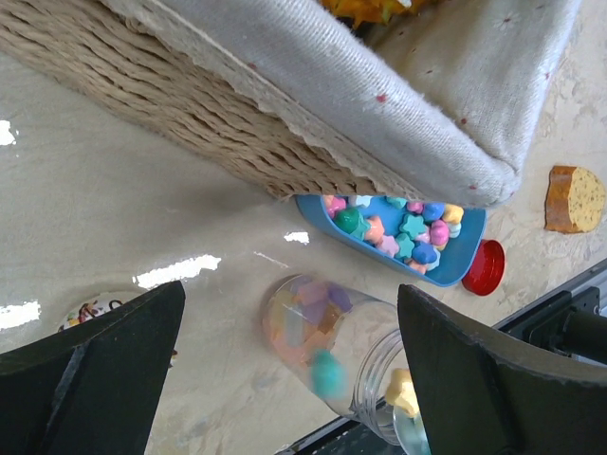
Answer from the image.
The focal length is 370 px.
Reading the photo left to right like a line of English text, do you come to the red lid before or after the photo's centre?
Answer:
after
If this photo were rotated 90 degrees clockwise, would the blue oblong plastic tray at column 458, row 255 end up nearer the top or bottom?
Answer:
bottom
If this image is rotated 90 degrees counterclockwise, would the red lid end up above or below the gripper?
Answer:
above
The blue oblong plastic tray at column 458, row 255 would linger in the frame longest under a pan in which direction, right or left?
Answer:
right
